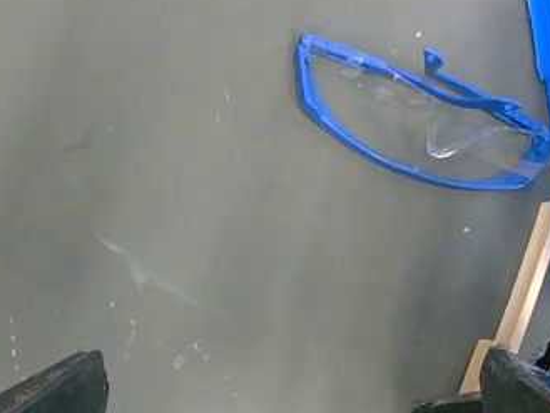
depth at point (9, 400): 10.8 cm
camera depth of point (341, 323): 32.0 cm
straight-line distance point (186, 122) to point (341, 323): 12.2 cm
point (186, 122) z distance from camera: 31.2 cm
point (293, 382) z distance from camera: 30.8 cm
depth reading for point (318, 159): 32.9 cm
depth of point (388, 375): 32.4 cm
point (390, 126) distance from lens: 34.3 cm
